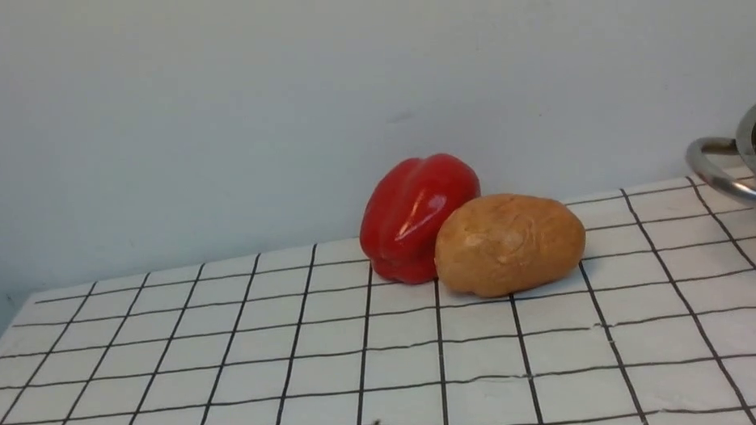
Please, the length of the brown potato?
It's 3.7 inches long.
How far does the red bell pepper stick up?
Its top is 2.8 inches up.
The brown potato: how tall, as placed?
It stands 2.3 inches high.
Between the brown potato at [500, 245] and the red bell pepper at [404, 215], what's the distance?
That's roughly 2.9 inches.
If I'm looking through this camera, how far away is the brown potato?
Approximately 17.6 inches.
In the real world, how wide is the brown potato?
roughly 2.4 inches
